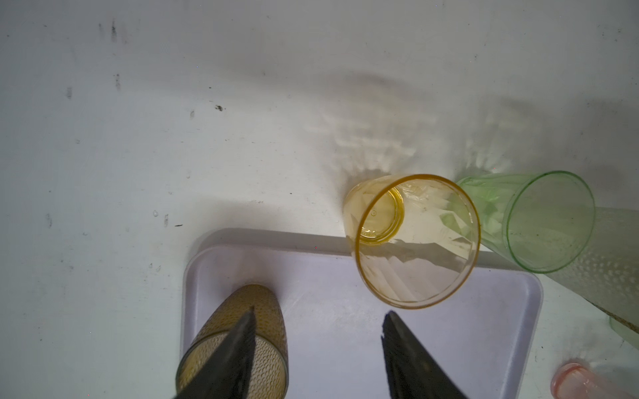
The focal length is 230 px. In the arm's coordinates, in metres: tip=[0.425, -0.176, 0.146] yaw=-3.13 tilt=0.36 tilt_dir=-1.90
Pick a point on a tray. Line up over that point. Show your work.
Tray: pixel (476, 330)
Going straight down, the gripper lands at: (299, 232)
Error right in the picture ~ 0.203 m
Error up in the picture ~ -0.116 m
Picture right, in the arm's axes = (cos(yaw), sin(yaw)) = (cos(-3.13), sin(-3.13)) = (-1.000, -0.012)
Picture up, in the arm's axes = (-sin(yaw), cos(yaw)) = (0.012, -1.000)
Move = error right * picture right + error up * picture up = 0.203 * (-1.000, -0.012) + (-0.116) * (0.012, -1.000) = (-0.204, 0.114) m
New position = tip + move = (0.425, -0.176) + (-0.204, 0.114) = (0.221, -0.062) m
Length of the move = sqrt((-0.204)**2 + 0.114**2) = 0.234 m
Lined up before the move (within 0.02 m)? 0.234 >= 0.02, so no
